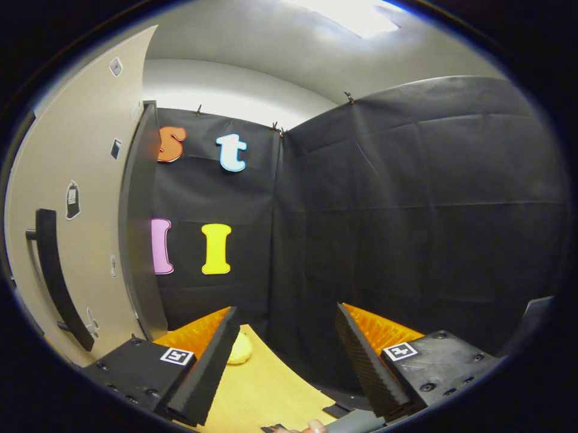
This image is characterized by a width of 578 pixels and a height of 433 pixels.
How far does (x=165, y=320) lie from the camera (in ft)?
1.684

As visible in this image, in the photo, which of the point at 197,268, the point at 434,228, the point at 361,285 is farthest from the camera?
the point at 197,268

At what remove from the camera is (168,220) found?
2.557ft

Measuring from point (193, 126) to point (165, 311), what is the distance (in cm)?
111.0

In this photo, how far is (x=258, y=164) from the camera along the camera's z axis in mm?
1078

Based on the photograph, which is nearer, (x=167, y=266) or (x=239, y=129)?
(x=167, y=266)

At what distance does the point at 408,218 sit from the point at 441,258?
7.81 inches

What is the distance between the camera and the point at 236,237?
980 mm

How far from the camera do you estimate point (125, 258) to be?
274mm

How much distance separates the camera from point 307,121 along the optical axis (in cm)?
100.0

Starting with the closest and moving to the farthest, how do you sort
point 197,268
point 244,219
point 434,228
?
point 434,228 < point 197,268 < point 244,219

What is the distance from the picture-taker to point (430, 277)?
48.4 centimetres

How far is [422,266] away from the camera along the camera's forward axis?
1.685 ft

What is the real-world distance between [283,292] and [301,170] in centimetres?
76.1

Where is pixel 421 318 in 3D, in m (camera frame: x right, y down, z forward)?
(0.463, 0.396, 0.465)

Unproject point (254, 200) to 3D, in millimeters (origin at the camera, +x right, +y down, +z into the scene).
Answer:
(-190, -100, 1051)

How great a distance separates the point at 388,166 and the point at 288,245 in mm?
656

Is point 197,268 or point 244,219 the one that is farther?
point 244,219

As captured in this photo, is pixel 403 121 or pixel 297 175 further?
pixel 297 175

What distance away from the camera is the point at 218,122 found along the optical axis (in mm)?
949

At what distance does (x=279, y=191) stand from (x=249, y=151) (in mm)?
320

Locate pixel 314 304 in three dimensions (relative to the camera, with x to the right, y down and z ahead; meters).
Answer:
(0.125, 0.474, 0.835)

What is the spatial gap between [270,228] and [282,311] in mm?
556
